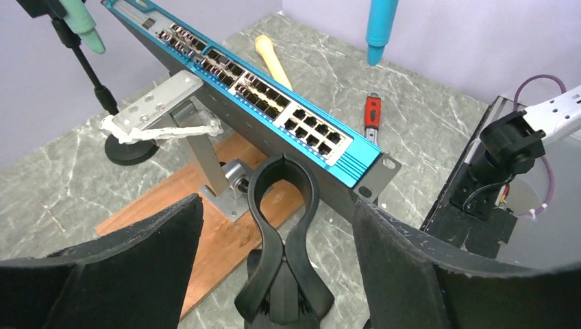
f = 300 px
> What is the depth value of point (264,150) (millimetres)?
521 millimetres
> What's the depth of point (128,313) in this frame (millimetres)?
80 millimetres
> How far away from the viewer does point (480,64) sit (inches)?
28.3 inches
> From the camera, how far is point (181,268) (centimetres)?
11.9 centimetres
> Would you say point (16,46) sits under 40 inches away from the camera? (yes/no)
Yes
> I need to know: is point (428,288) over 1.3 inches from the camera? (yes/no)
Yes
